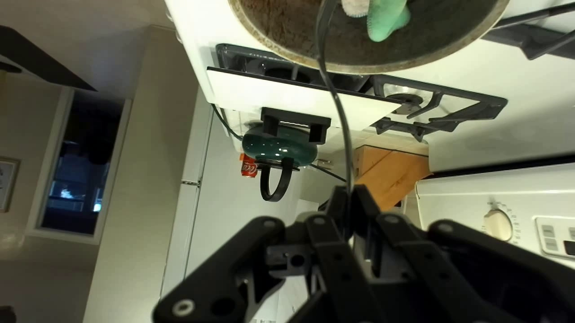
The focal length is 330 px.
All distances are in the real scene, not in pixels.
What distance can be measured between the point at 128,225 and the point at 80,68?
7.685 feet

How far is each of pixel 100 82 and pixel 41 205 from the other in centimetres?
194.8

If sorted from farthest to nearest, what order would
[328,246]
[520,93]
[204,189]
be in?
[204,189] > [520,93] > [328,246]

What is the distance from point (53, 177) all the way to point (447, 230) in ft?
18.799

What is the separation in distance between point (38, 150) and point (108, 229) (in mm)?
3304

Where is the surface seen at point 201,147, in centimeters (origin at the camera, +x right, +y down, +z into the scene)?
(-41.6, -7.7, 153.8)

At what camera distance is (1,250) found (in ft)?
13.869

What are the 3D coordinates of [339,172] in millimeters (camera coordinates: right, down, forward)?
(184, 30, 1218)

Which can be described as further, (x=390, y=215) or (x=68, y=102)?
(x=68, y=102)

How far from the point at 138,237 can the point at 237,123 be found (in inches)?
63.48

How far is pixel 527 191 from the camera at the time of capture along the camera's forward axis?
0.479 metres

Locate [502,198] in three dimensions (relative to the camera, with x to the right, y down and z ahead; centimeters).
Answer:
(34.0, 5.6, 52.8)

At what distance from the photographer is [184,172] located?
1511mm

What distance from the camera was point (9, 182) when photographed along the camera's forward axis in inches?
171.99

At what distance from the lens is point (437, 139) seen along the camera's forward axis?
2.531ft

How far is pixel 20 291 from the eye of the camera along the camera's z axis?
4.186 meters

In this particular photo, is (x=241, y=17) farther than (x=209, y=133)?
No

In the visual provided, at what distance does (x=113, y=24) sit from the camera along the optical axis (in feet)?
7.931

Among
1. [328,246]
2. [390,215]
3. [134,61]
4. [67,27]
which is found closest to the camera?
[328,246]

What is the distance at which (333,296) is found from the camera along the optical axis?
0.079m

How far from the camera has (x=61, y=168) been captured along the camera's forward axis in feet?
15.790

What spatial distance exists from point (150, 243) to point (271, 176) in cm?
152.1

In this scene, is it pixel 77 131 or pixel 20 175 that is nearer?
pixel 20 175
